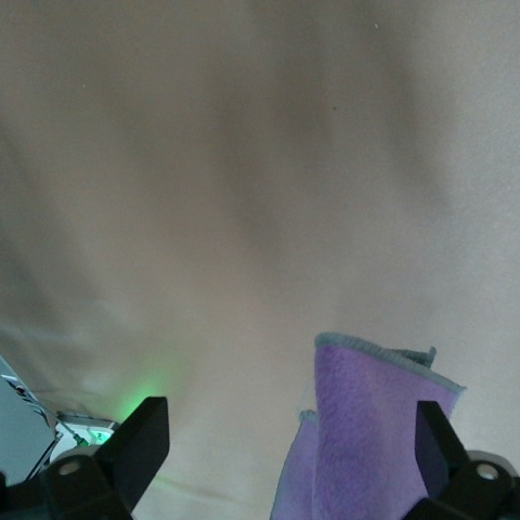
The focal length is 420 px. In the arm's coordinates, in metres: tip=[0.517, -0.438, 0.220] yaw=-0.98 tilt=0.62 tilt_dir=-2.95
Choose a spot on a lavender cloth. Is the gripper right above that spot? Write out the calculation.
Lavender cloth: pixel (351, 466)
Where the gripper would land: (319, 347)
Gap right in the picture ≈ 0.024 m
Gap up in the picture ≈ -0.027 m
Picture right, in the arm's axes = (cos(yaw), sin(yaw)) = (cos(-0.98), sin(-0.98)) = (0.557, -0.830)
Picture up, in the arm's axes = (-sin(yaw), cos(yaw)) = (0.830, 0.557)
Move = gap right × picture right + gap up × picture up = 0.024 × (0.557, -0.830) + (-0.027) × (0.830, 0.557) = (-0.009, -0.035) m
Target = tip + move = (0.517, -0.438) + (-0.009, -0.035) = (0.508, -0.473) m
Length of the move = √((-0.009)² + (-0.035)²) = 0.036 m
Lined up (within 0.02 m)? 0.036 ≥ 0.02, so no
